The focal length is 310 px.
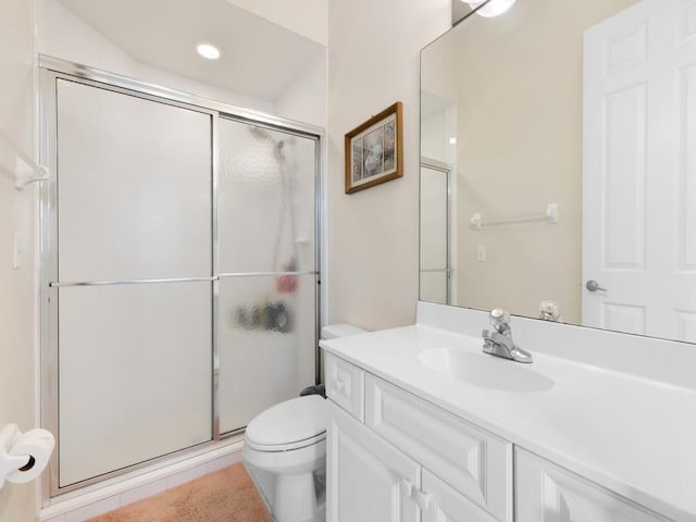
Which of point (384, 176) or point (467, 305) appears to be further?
point (384, 176)

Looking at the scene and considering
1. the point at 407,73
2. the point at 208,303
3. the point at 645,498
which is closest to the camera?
the point at 645,498

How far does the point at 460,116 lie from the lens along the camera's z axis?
122cm

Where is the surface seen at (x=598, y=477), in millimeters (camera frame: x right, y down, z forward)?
(341, 295, 427)

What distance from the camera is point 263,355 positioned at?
1.93 meters

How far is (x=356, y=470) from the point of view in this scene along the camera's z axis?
0.91 metres

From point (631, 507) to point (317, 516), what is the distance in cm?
126

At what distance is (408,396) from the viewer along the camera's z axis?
2.42 ft

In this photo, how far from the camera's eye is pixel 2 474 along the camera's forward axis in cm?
77

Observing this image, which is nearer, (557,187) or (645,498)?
(645,498)

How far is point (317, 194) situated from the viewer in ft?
6.96

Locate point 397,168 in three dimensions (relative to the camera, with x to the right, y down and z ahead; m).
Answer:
(0.23, -0.44, 1.49)

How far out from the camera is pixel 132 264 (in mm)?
1536

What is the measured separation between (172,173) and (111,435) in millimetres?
1312

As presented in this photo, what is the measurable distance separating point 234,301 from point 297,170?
3.02ft

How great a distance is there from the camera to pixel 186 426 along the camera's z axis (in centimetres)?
169

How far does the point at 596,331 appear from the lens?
2.75ft

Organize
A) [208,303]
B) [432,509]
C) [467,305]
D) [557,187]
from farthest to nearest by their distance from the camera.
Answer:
[208,303]
[467,305]
[557,187]
[432,509]

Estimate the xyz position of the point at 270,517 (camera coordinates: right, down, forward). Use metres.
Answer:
(-0.35, 1.15, 1.41)

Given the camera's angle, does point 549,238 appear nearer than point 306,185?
Yes

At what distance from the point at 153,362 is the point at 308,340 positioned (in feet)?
2.90

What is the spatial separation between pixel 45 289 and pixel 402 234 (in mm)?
1588

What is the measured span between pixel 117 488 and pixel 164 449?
0.73 feet
